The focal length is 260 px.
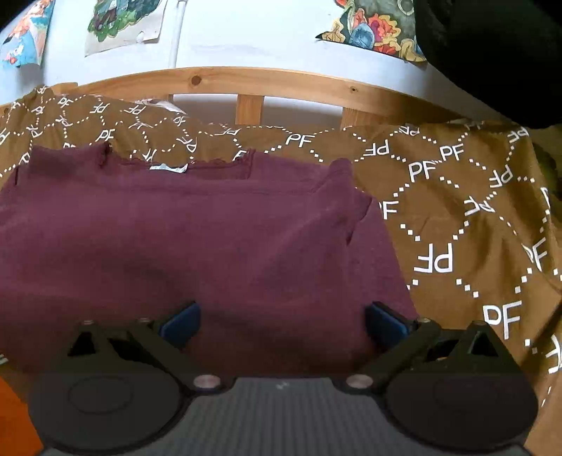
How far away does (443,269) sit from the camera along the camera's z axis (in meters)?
0.172

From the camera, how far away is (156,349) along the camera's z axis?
66mm

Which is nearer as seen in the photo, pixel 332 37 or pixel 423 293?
pixel 423 293

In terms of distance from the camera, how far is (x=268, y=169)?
0.257m

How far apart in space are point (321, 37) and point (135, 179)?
0.442 metres

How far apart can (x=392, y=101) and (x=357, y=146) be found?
0.588ft

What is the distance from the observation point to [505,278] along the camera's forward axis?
137mm

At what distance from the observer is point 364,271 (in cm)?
15.9

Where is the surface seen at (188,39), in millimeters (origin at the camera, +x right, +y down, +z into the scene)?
(-205, -442, 405)

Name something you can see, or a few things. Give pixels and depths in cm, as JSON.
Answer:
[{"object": "wooden rail", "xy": [245, 79], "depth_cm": 39.4}]

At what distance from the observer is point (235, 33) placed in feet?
1.308

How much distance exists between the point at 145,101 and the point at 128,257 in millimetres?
407

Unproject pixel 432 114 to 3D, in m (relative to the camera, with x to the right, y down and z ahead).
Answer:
(0.277, -0.240, 0.381)

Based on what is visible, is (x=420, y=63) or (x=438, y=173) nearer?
(x=438, y=173)

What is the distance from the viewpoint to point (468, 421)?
3.5cm

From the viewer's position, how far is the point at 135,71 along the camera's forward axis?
17.17 inches

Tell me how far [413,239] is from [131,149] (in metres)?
0.342

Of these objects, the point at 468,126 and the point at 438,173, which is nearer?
the point at 438,173
